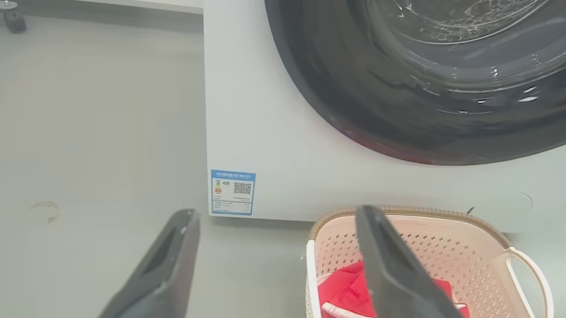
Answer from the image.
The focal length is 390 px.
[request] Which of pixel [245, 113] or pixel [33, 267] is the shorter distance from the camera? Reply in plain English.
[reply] The nearer to the camera, of pixel [245, 113] and pixel [33, 267], is pixel [245, 113].
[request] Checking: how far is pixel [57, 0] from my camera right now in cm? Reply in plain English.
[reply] Pixel [57, 0] appears at a camera distance of 115.4 centimetres.
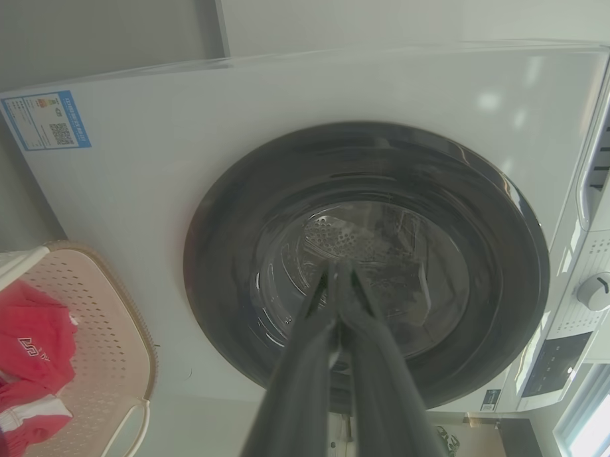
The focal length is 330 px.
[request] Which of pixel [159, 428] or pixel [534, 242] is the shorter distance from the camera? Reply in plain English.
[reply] The nearer to the camera, of pixel [159, 428] and pixel [534, 242], is pixel [534, 242].
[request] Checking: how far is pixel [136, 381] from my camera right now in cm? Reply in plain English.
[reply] Pixel [136, 381] appears at a camera distance of 52.8 centimetres.
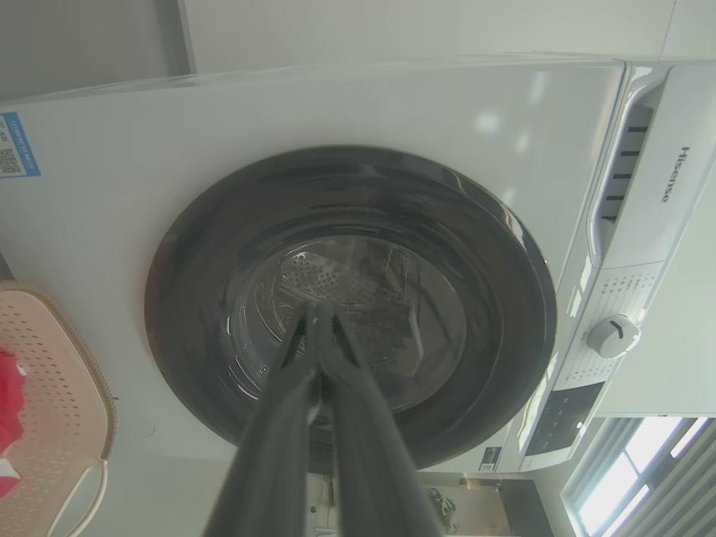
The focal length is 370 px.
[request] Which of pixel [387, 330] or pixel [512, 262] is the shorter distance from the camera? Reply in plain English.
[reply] The nearer to the camera, of pixel [387, 330] and pixel [512, 262], is pixel [512, 262].
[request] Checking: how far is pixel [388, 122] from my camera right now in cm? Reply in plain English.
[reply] Pixel [388, 122] appears at a camera distance of 34.9 centimetres.
